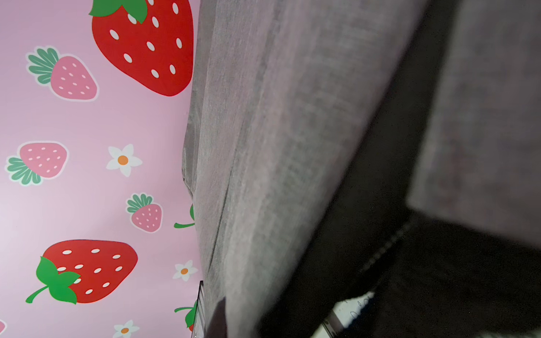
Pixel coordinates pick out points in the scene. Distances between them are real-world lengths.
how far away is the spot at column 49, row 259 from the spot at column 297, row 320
62.2 centimetres
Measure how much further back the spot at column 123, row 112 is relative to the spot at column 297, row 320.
36.9 centimetres
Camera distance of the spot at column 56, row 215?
43.6 centimetres
